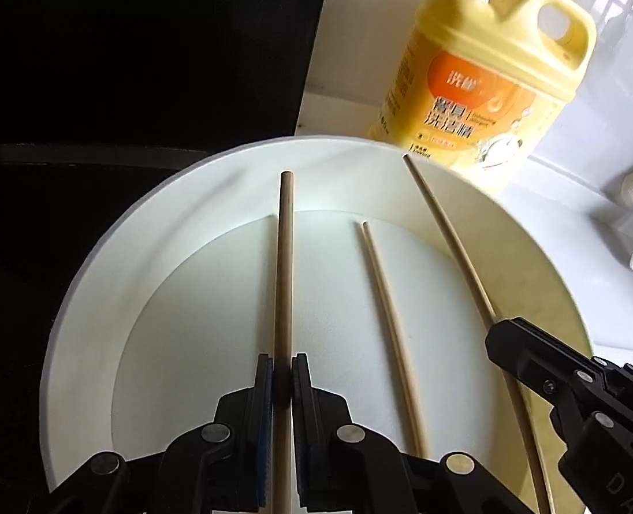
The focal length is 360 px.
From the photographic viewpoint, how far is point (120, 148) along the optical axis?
0.253m

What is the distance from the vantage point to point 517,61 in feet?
0.592

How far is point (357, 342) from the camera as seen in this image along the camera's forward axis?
19.6 centimetres

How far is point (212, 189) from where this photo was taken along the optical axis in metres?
0.181

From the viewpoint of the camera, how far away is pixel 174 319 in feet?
0.584

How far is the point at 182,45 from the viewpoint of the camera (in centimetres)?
18.9

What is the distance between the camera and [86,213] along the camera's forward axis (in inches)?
8.69

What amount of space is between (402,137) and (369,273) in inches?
4.24

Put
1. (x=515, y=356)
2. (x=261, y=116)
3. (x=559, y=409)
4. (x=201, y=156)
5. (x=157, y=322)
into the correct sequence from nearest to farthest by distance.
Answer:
(x=559, y=409), (x=515, y=356), (x=157, y=322), (x=261, y=116), (x=201, y=156)

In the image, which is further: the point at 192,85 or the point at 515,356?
the point at 192,85

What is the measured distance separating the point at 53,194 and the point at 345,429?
0.905 feet

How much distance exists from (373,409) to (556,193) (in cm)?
38.2

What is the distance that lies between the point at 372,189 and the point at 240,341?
0.413ft

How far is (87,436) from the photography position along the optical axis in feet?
0.374

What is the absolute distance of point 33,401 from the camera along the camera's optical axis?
131mm

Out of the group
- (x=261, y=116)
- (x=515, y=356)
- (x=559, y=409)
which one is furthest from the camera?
(x=261, y=116)

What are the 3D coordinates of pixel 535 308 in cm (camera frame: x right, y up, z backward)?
(15.1, -3.2, -20.9)

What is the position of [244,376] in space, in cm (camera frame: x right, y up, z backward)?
(-3.6, -6.1, -17.1)

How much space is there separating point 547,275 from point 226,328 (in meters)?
0.202

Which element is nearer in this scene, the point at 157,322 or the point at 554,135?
the point at 157,322

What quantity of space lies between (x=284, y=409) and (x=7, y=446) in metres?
0.147

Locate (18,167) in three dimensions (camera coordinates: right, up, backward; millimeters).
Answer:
(-266, 87, -230)

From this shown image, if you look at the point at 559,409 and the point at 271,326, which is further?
the point at 271,326
